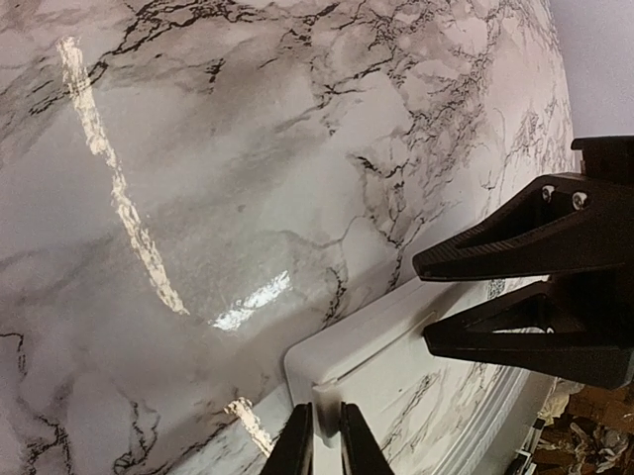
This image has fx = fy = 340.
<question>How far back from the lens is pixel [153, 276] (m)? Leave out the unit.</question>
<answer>0.076</answer>
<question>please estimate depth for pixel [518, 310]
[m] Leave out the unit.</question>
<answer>0.126</answer>
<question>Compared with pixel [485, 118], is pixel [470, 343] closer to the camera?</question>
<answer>yes</answer>
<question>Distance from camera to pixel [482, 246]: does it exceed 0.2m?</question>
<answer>no</answer>
